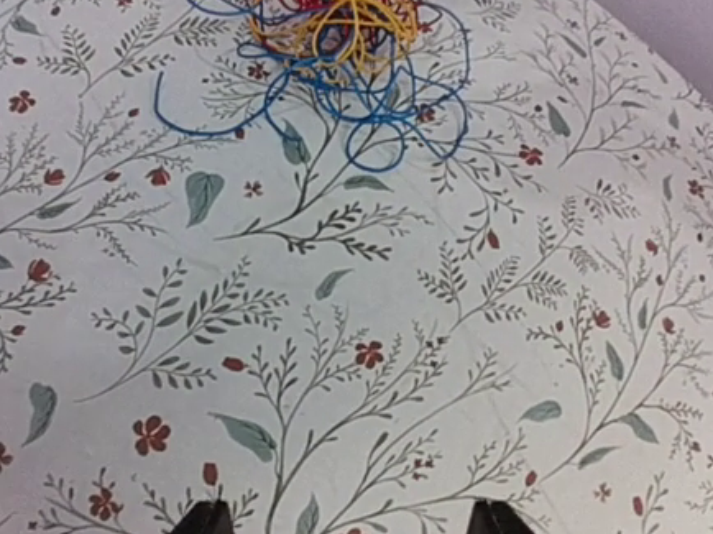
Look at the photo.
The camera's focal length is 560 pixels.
Depth-wise, which is further back, the spot at 426,521 or the spot at 682,423? Tell me briefly.
Answer:
The spot at 682,423 is further away.
depth check: the spot at 112,2 vs the spot at 515,74, which is farther
Tell me briefly.
Answer:
It's the spot at 515,74.
Roughly how far is the spot at 299,204 from the spot at 682,423 in the actual scene (m)? Tell me briefly.
Answer:
I'd say 0.255 meters.
Estimate depth: the spot at 23,262. Answer in m. Tell me briefly.
Answer:
It's roughly 0.232 meters from the lens.
Can you tell how far the spot at 168,428 is from the camera (m)? Tell me briefly.
Answer:
The depth is 0.219 meters.
What's the camera depth reading for the spot at 299,204 (m)? Tell me briefly.
Answer:
Roughly 0.285 meters.
